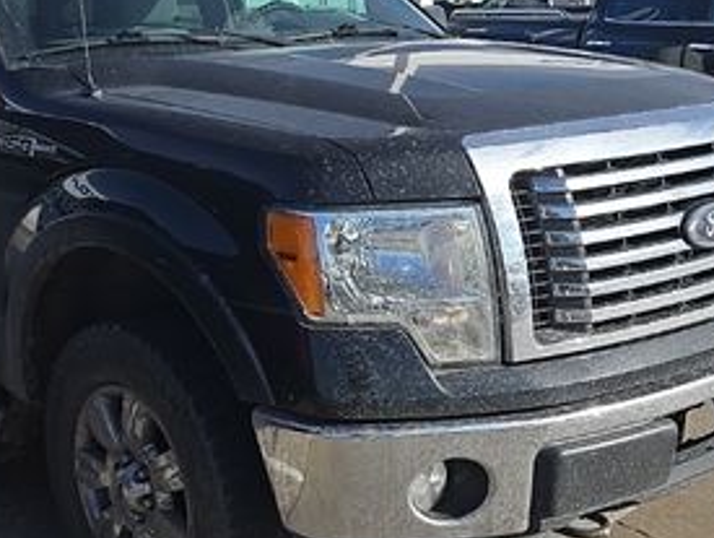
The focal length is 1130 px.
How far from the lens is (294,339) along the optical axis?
233cm

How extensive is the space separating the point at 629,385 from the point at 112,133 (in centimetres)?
135

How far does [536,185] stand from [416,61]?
2.98 feet

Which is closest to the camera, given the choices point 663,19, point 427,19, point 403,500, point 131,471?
point 403,500

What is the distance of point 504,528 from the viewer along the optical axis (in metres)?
2.41

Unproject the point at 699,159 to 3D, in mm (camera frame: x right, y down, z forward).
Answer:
(810, -259, 2773)

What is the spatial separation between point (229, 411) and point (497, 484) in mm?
609

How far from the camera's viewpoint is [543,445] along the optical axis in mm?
2373

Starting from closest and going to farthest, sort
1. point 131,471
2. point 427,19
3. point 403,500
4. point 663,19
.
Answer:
point 403,500 → point 131,471 → point 427,19 → point 663,19

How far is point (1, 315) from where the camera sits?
3.13 m

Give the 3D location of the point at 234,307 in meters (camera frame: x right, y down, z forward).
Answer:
(-0.26, 0.08, 2.41)

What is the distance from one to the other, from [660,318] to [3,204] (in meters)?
1.75

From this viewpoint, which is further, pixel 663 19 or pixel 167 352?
pixel 663 19

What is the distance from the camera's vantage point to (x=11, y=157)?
9.93ft

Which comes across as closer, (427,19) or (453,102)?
(453,102)

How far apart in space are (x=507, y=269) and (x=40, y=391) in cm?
146

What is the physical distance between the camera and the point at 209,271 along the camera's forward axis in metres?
2.45

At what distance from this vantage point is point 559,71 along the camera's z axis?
3.10 metres

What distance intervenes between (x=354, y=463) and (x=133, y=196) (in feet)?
2.74

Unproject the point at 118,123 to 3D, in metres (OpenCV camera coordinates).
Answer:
(-0.59, -0.36, 2.76)

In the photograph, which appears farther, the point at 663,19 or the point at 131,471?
the point at 663,19

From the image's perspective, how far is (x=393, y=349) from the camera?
7.60ft

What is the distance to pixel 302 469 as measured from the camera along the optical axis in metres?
2.34
